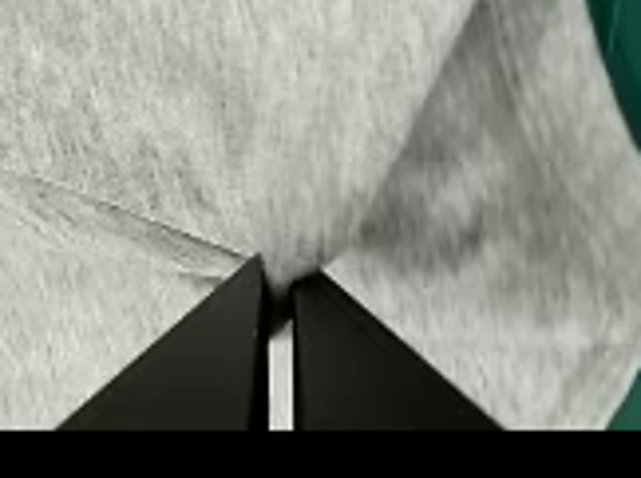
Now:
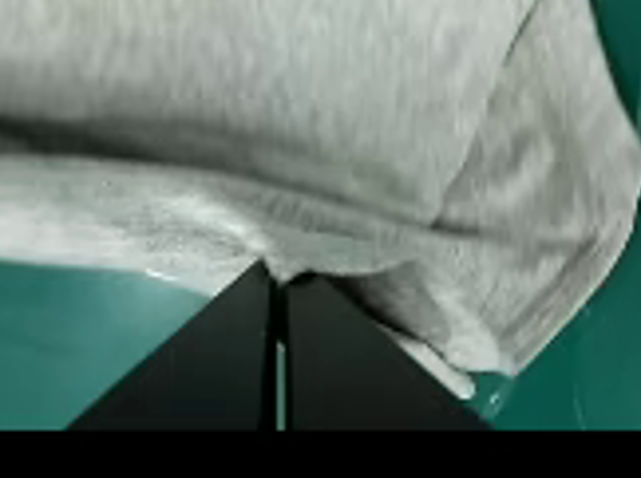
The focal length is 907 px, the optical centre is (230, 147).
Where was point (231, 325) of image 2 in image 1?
on the gripper
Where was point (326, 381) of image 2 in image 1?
on the gripper
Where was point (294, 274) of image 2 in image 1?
on the gripper
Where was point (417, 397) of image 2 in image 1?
on the gripper
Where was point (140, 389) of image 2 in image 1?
on the gripper
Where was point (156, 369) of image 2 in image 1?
on the gripper
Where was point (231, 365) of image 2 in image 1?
on the gripper
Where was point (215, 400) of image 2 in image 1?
on the gripper
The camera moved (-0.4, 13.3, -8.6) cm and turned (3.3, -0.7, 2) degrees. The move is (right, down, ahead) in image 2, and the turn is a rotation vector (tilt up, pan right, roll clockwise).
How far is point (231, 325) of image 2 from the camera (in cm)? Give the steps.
Match in image 1: it moves with the camera, so can't triangulate
Estimated depth ≈ 13.4 cm
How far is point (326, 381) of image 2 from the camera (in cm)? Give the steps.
Match in image 1: it moves with the camera, so can't triangulate
Estimated depth ≈ 11.6 cm
